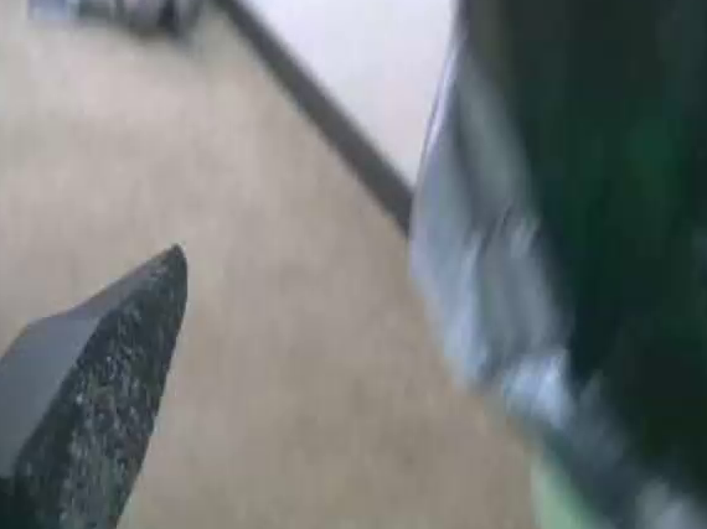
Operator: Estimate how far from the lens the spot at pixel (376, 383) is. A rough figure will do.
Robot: 65 cm.
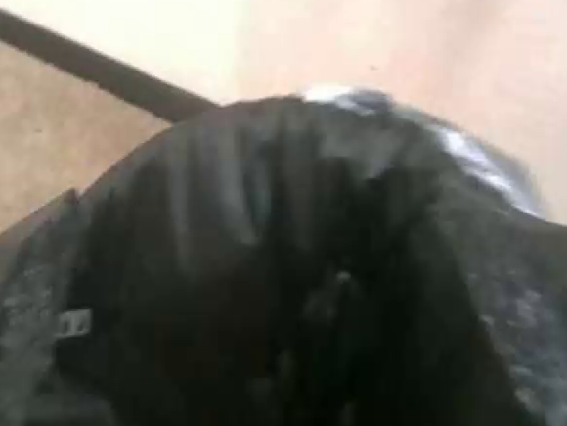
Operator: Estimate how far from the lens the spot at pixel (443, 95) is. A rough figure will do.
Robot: 51 cm.
